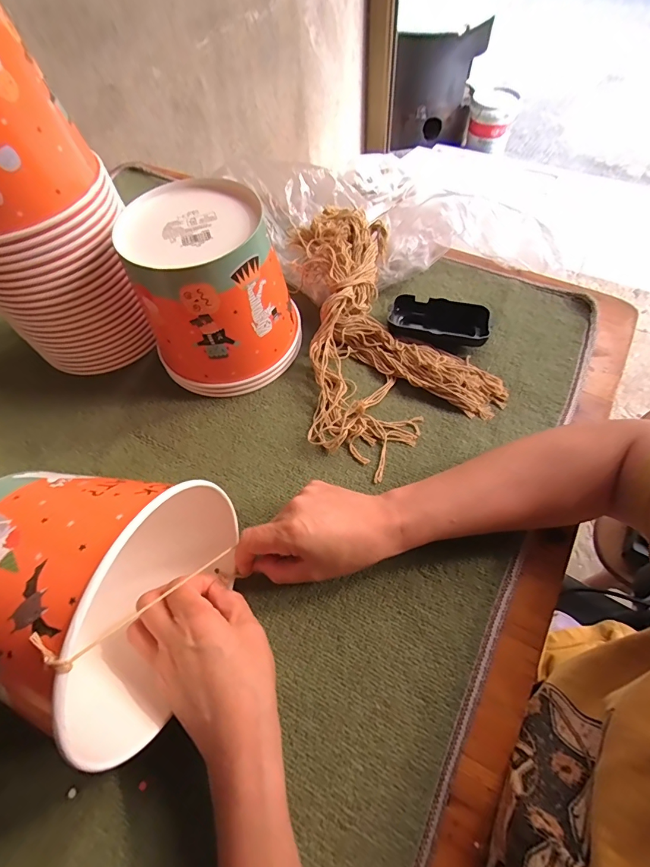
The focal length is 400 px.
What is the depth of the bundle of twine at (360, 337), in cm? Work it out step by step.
Opposite edges: (328, 207), (491, 419)
Physical size: about 30.2 cm
Apparent size = sqrt((491 - 328)^2 + (419 - 207)^2) = 267 px
Distance from the camera = focal length * physical size / apparent size = 400 * 30.2 / 267 = 45.2 cm
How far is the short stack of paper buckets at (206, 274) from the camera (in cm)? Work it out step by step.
Opposite edges: (167, 182), (251, 392)
Physical size: about 23.3 cm
Apparent size = sqrt((251 - 167)^2 + (392 - 182)^2) = 226 px
Distance from the camera = focal length * physical size / apparent size = 400 * 23.3 / 226 = 41.2 cm
